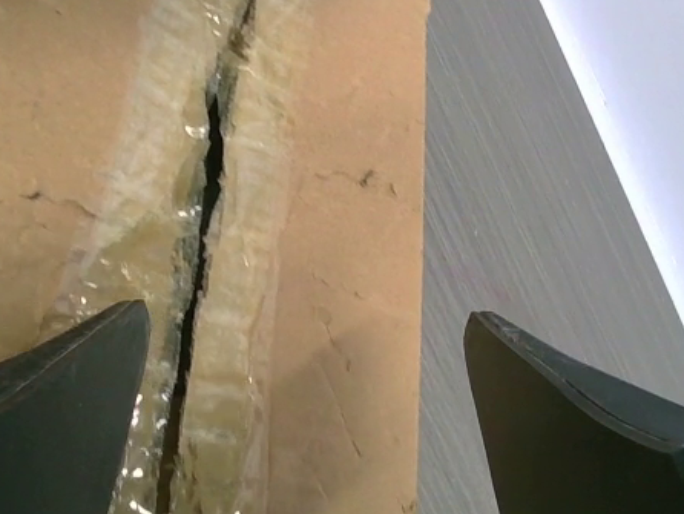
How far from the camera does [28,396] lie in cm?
8.9

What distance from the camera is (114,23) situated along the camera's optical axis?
16.7 centimetres

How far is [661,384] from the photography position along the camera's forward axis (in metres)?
0.554

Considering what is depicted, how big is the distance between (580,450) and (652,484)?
18 millimetres

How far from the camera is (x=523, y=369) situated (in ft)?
0.361

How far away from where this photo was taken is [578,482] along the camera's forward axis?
8.9cm

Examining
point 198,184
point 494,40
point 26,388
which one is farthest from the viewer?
point 494,40

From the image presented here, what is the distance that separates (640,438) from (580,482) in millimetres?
19

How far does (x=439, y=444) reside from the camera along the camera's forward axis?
0.350m

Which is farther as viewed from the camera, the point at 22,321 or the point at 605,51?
the point at 605,51

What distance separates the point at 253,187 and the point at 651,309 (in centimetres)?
51.3

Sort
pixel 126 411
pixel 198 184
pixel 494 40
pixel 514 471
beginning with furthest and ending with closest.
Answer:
pixel 494 40 > pixel 198 184 > pixel 126 411 > pixel 514 471

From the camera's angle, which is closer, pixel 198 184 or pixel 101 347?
pixel 101 347

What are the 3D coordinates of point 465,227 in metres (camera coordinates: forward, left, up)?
(0.421, -0.085, 0.020)

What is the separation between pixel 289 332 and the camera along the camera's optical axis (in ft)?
0.592

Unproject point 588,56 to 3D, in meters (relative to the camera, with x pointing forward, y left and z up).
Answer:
(0.617, -0.250, 0.204)

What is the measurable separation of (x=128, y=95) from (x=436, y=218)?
267mm

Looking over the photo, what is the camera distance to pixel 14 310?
5.20 inches

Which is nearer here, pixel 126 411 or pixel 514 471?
pixel 514 471

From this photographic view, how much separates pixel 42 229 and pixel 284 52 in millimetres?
105

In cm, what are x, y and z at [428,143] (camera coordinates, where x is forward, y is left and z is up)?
(42.4, -6.0, 8.0)

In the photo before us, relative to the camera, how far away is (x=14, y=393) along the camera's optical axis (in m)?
0.087
